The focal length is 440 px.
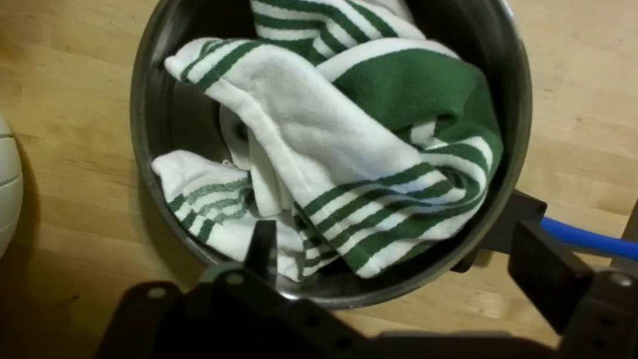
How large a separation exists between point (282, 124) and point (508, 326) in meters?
0.30

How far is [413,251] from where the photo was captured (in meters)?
0.25

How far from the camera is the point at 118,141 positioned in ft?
1.13

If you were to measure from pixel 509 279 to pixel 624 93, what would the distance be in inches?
7.01

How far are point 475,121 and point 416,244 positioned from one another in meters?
0.07

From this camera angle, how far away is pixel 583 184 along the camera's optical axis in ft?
1.22

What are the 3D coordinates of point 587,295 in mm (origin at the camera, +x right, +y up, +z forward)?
(64, -28, 104)

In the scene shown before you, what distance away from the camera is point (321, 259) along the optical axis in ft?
0.85

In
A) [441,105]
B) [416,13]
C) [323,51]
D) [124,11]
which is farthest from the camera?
[124,11]

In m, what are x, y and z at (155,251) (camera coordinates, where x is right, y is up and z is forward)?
(-0.139, -0.062, 0.366)

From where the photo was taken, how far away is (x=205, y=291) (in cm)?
11.4

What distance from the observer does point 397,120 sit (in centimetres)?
23.0

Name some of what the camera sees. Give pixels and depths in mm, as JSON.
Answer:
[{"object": "towel", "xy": [295, 113], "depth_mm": 230}, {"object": "blue handle", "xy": [603, 241], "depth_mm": 369}, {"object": "bowl", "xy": [156, 113], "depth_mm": 248}]

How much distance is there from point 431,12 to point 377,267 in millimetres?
158

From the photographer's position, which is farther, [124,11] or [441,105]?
[124,11]

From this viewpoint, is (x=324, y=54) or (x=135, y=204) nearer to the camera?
(x=324, y=54)

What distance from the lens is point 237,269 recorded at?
11.7 cm

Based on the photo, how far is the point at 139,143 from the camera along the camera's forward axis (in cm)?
23.3
